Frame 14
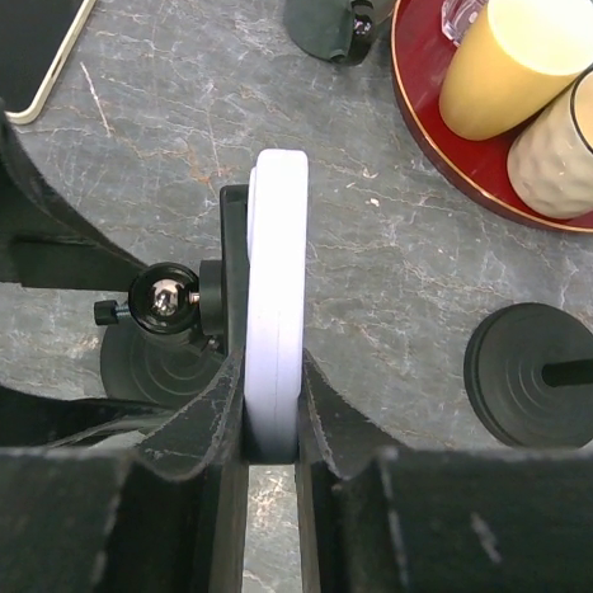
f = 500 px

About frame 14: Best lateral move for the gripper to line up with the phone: left.
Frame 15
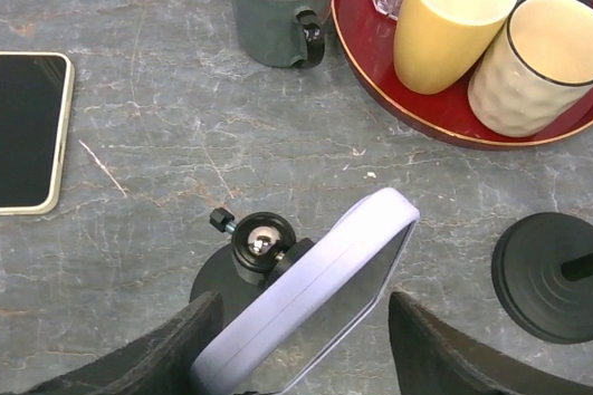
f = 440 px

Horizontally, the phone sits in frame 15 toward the left.
